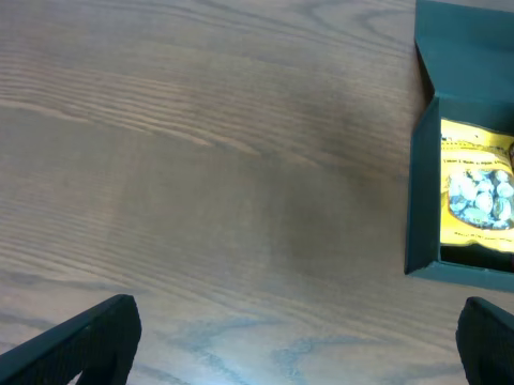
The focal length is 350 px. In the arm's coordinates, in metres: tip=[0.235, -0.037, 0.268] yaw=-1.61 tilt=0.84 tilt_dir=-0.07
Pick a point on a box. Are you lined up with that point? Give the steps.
Box: at (499, 85)
Where the gripper would land if lowered vertically: (282, 328)
Gap right in the image ≈ 0.245 m
Gap up in the image ≈ 0.266 m
Image right, in the arm's axes = (cos(yaw), sin(yaw)) = (cos(-1.61), sin(-1.61)) = (-0.039, -0.999)
Image up, in the arm's axes = (-sin(yaw), cos(yaw)) = (0.999, -0.039)
Move = gap right · image right + gap up · image up = 0.245 · (-0.039, -0.999) + 0.266 · (0.999, -0.039) = (0.256, -0.255) m
Goal = tip + move = (0.235, -0.037) + (0.256, -0.255) = (0.491, -0.292) m
Length of the move = √(0.256² + (-0.255)²) = 0.361 m
Lined up (within 0.02 m)? 0.361 ≥ 0.02, so no
